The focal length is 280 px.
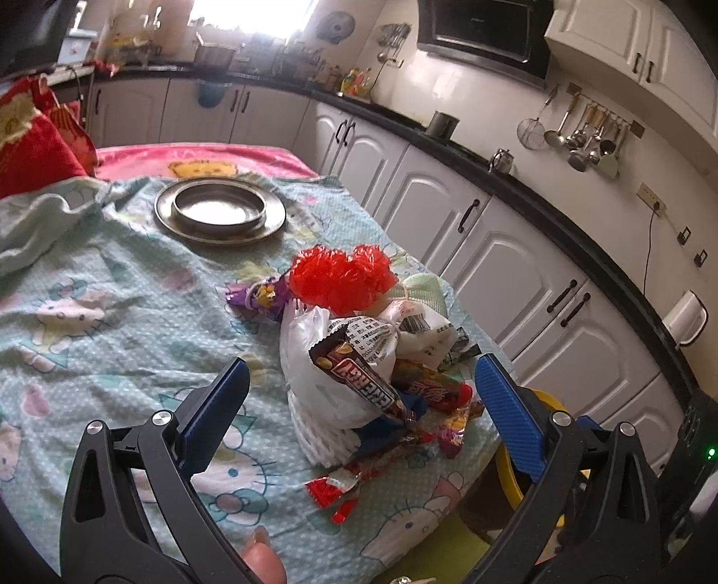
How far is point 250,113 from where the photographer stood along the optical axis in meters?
1.21

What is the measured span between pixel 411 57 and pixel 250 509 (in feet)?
7.14

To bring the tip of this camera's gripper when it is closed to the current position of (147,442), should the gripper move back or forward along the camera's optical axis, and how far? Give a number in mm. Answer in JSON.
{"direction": "back", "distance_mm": 81}

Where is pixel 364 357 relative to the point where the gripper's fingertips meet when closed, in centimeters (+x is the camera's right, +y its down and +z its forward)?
(0.4, 1.0, 4.1)

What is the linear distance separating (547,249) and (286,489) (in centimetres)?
82.2

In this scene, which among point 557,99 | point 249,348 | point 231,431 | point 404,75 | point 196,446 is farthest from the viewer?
point 404,75

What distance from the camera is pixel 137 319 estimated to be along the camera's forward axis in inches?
7.38

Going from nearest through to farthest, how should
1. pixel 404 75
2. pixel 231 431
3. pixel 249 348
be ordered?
1. pixel 231 431
2. pixel 249 348
3. pixel 404 75

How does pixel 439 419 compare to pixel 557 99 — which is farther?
pixel 557 99

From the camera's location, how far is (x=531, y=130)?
0.98m

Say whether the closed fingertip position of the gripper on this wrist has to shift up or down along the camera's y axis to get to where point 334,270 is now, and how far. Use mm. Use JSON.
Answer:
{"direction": "up", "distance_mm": 47}

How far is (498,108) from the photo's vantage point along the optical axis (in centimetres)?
110.1

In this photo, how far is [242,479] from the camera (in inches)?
5.57

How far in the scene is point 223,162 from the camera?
0.51 m

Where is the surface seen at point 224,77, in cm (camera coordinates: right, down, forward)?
(-68.1, -105.9, 97.7)

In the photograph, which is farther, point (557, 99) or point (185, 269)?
point (557, 99)

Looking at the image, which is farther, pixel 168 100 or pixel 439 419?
pixel 168 100

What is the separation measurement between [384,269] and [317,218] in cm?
21.7

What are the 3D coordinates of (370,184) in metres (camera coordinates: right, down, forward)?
(0.050, -0.438, 1.141)

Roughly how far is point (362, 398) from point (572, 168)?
1.40 m

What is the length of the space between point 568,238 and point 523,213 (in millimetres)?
156

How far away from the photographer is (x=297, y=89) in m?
1.26

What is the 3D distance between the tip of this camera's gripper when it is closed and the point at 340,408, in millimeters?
54

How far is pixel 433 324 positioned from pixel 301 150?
154.4cm

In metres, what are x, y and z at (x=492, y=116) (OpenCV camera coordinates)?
(0.709, -0.905, 1.143)

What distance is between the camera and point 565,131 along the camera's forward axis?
34.55 inches

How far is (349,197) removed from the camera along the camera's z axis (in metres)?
0.59
